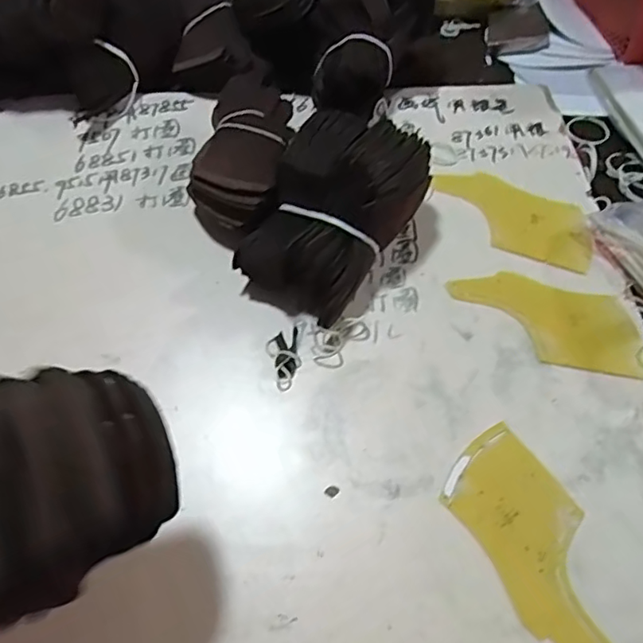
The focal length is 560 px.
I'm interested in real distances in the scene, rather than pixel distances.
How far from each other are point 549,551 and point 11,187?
0.533m

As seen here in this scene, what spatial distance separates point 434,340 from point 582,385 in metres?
0.112

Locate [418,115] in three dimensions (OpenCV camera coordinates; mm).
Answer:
(101, -214, 580)

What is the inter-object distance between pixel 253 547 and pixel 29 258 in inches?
12.30

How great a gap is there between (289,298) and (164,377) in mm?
113

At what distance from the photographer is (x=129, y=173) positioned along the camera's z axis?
53.0 centimetres

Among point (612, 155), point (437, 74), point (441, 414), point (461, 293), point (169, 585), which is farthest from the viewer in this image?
point (437, 74)

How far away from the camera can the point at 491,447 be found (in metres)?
0.384

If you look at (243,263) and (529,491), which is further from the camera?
(243,263)

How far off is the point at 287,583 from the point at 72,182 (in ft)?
1.322

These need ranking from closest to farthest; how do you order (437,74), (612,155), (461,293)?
(461,293) < (612,155) < (437,74)

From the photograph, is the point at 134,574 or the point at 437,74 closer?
the point at 134,574

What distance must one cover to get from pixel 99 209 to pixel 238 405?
240 millimetres

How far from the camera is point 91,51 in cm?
56.3

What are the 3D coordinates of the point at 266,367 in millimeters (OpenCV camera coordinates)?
(-41, 34, 418)

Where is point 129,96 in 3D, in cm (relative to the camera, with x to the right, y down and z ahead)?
(-20.0, -23.4, 58.1)

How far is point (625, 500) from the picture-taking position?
364 millimetres

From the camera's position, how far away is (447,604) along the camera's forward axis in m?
0.332

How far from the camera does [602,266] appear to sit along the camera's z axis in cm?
46.8

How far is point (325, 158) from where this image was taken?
43.3 centimetres

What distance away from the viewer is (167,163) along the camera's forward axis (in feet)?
1.767

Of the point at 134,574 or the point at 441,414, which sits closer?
the point at 134,574

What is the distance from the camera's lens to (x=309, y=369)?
1.368 ft
